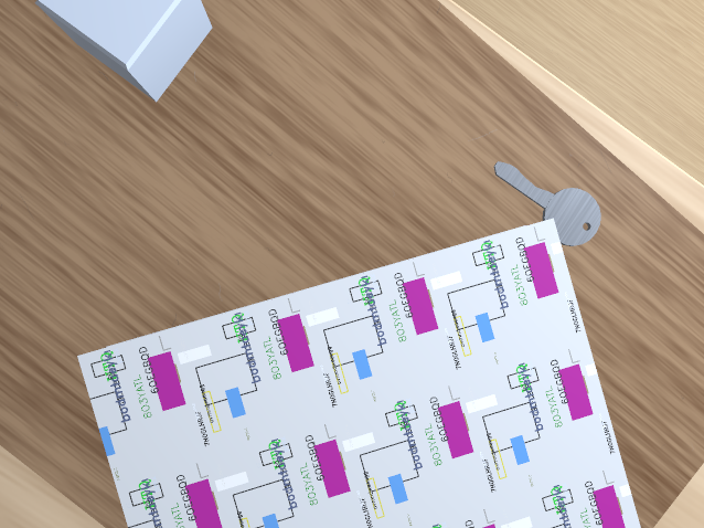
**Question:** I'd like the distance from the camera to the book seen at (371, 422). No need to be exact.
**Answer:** ~0.24 m

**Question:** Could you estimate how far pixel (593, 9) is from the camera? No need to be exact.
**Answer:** ~1.07 m

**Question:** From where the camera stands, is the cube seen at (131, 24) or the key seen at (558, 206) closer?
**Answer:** The cube

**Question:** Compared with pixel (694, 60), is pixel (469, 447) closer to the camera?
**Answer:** Yes

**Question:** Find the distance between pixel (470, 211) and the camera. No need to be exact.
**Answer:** ~0.28 m

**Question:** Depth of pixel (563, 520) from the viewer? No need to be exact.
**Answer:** ~0.25 m

